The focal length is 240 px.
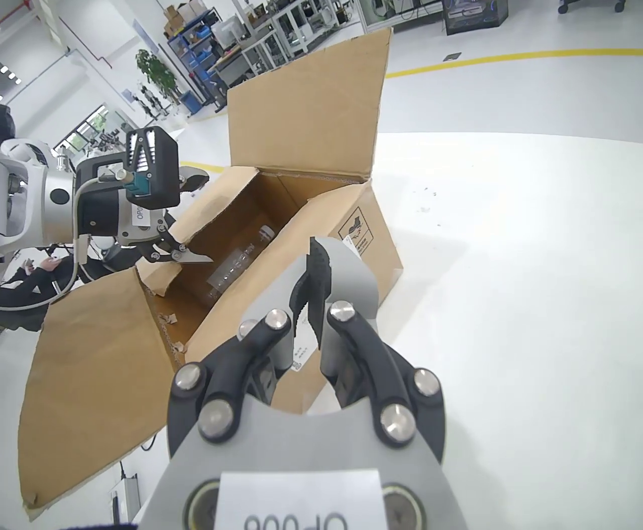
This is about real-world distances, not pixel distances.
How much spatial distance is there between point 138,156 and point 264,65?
218.23 inches

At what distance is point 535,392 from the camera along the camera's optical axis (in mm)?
199

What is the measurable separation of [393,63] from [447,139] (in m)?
2.514

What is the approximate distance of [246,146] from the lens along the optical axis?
372mm

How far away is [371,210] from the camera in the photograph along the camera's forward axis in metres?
0.241

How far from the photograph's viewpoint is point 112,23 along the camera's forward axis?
479.7 cm

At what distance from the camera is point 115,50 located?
5106 millimetres

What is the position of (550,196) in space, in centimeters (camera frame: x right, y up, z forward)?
(30.1, 7.1, 29.0)

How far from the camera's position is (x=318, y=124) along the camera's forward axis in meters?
0.251

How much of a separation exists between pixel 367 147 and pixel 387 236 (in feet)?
0.336

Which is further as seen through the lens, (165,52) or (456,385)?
(165,52)

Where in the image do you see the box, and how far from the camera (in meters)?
(312, 110), 0.254 meters

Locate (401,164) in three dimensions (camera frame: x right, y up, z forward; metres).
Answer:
(0.163, 0.169, 0.458)

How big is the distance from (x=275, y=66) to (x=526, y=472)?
18.226ft

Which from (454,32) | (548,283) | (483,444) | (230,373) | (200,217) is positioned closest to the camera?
(230,373)

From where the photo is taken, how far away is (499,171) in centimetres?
34.7

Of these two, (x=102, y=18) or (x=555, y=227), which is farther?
(x=102, y=18)

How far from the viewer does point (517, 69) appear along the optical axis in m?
1.390
